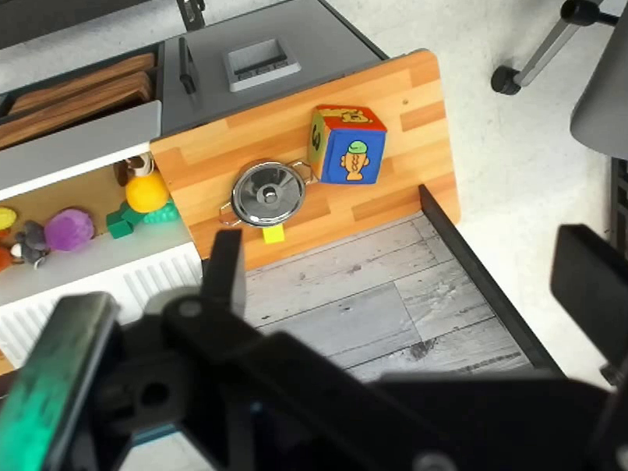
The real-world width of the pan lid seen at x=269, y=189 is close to 10 centimetres.
